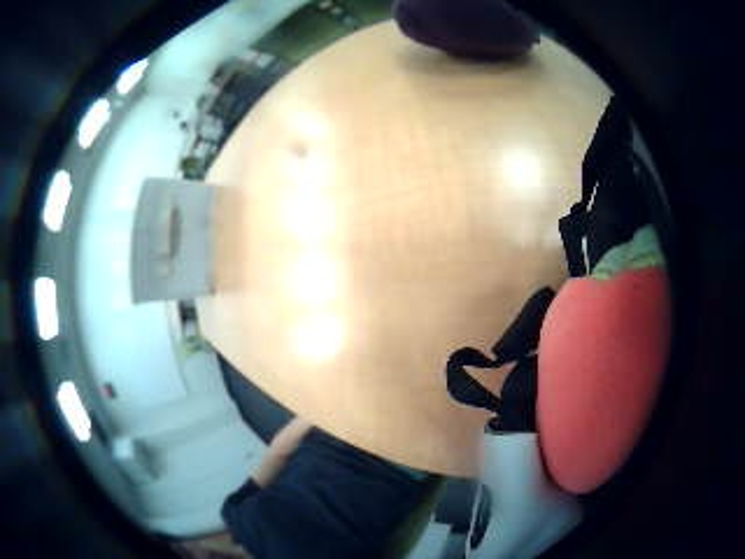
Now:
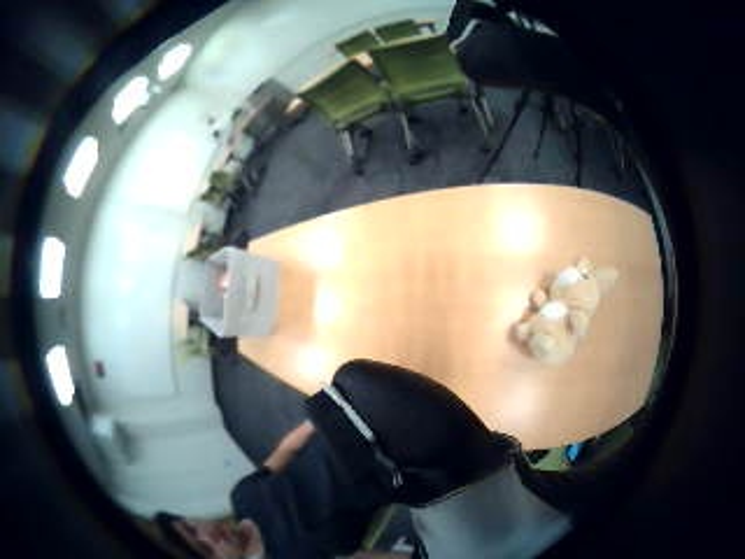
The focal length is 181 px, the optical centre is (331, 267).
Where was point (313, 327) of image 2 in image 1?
[247, 259]
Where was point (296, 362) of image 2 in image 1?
[241, 330]
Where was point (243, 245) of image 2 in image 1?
hidden
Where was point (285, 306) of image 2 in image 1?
[218, 244]
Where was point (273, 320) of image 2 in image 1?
[208, 272]
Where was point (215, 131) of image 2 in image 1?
[181, 123]
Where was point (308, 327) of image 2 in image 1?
[242, 263]
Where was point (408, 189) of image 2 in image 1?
hidden
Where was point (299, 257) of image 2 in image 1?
[230, 164]
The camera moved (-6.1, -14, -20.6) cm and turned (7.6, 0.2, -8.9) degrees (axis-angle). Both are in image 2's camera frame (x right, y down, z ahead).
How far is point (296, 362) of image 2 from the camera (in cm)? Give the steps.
In image 1: (241, 330)
Lens distortion: too large to triangulate
Estimated depth ~ 43.2 cm
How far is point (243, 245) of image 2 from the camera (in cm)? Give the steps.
In image 1: hidden, so can't triangulate
Estimated depth ~ 235.1 cm
